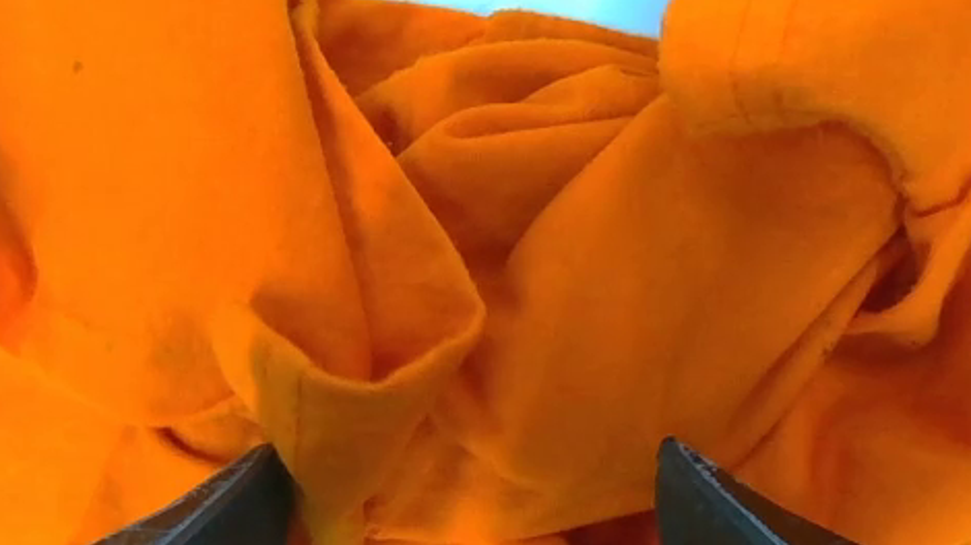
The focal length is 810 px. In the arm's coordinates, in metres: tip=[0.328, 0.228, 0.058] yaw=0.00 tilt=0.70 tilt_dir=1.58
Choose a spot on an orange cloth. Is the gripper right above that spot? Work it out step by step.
Orange cloth: at (176, 205)
Going straight down, the gripper lands at: (471, 465)
Offset right in the image ≈ -0.053 m
Offset up in the image ≈ 0.047 m
Image right, in the arm's axes = (cos(yaw), sin(yaw)) = (cos(0.00), sin(0.00)) = (1.000, 0.000)
Image up, in the arm's axes = (-sin(yaw), cos(yaw)) = (0.000, 1.000)
Move = offset right × image right + offset up × image up = -0.053 × (1.000, 0.000) + 0.047 × (0.000, 1.000) = (-0.053, 0.047) m
Target = tip + move = (0.328, 0.228) + (-0.053, 0.047) = (0.275, 0.275) m
Length of the move = √((-0.053)² + 0.047²) = 0.071 m
Lined up (within 0.02 m)? 0.071 ≥ 0.02, so no
